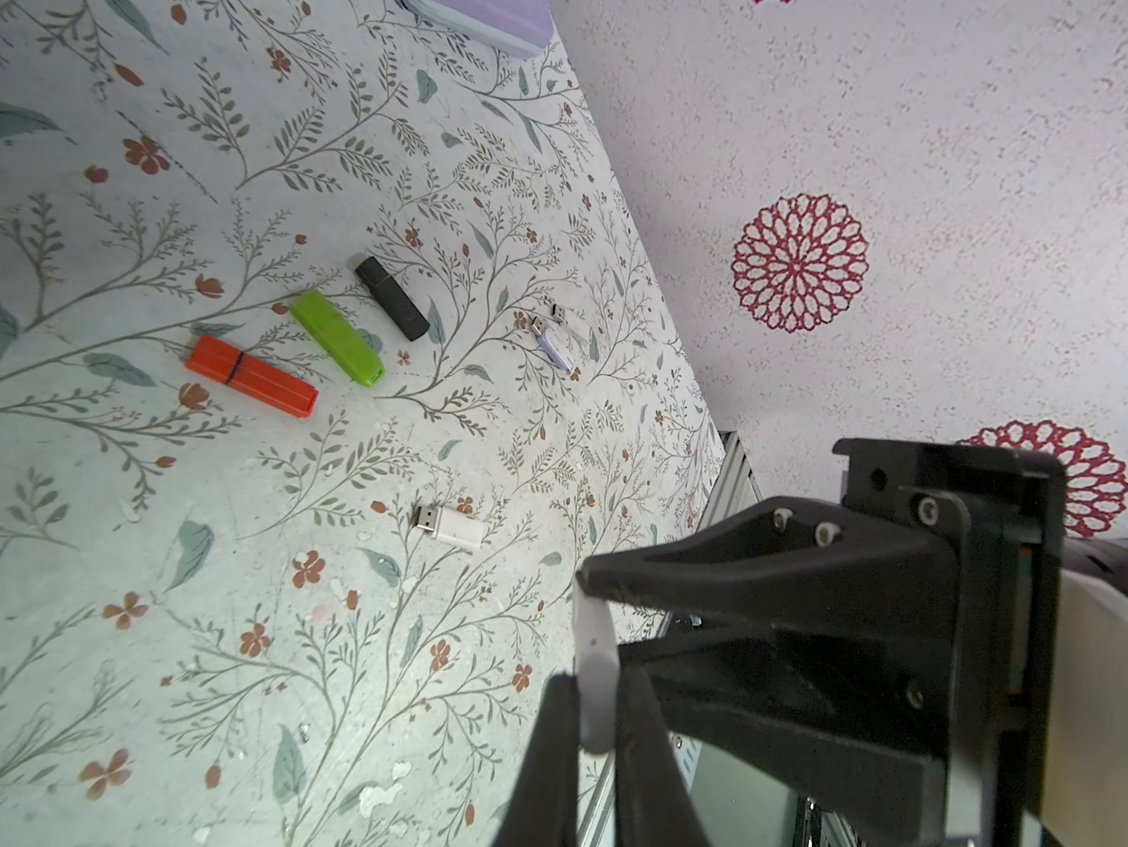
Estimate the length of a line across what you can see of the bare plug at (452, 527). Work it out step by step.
Actual size ≈ 4.9 cm
Edge pixels: (414, 515), (483, 537)
Size in pixels = √((483 − 414)² + (537 − 515)²) = 72 px
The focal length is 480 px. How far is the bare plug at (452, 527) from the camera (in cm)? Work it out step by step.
Depth = focal length × actual size / size in pixels = 480 × 4.9 / 72 = 32.7 cm
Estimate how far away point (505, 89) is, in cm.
44.8
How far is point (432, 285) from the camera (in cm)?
33.6
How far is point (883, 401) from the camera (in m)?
0.702
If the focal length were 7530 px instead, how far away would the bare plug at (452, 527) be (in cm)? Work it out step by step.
Depth = focal length × actual size / size in pixels = 7530 × 4.9 / 72 = 512.5 cm
